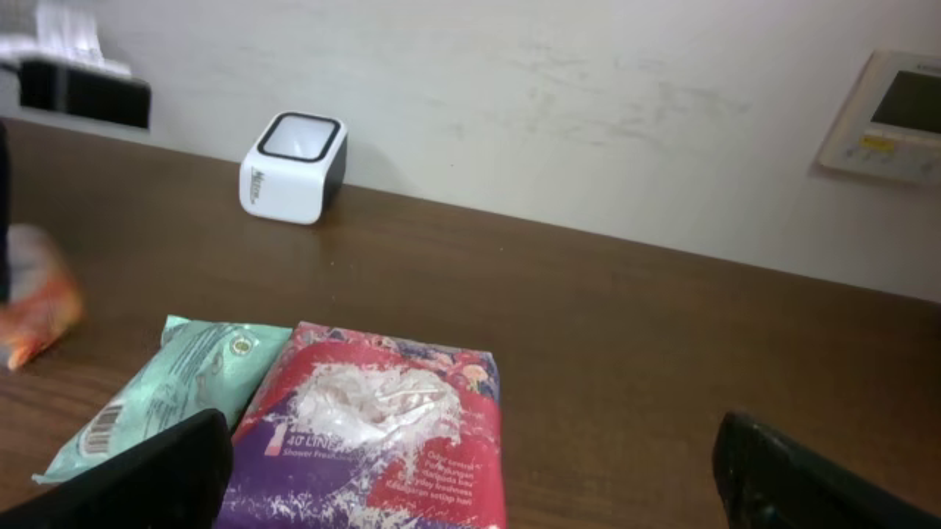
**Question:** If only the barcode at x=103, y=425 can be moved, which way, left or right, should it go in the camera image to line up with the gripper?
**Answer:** right

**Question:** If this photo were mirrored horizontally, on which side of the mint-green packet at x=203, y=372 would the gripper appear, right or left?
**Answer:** left

